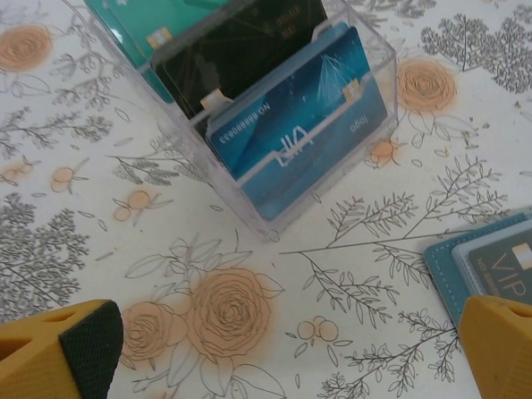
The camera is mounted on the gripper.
<question>gripper has to go right for the card near <235, 46>?</question>
<answer>no</answer>
<question>How far must the jaws travel forward to reach the level of the card near <235, 46>?</question>
<answer>0.103 meters</answer>
